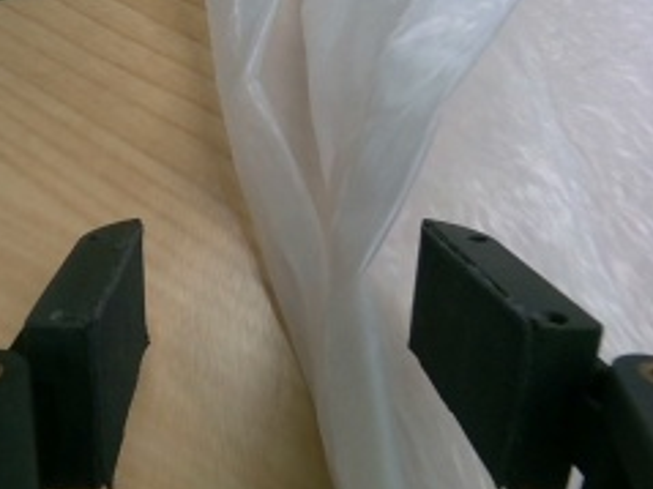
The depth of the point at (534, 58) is sixteen centimetres.
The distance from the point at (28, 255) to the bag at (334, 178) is seven centimetres.
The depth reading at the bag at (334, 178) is twelve centimetres.
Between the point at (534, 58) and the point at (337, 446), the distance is eleven centimetres.
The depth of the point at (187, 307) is twelve centimetres.
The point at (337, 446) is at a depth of eleven centimetres.
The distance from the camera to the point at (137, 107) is fourteen centimetres.
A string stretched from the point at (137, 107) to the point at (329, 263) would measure six centimetres.
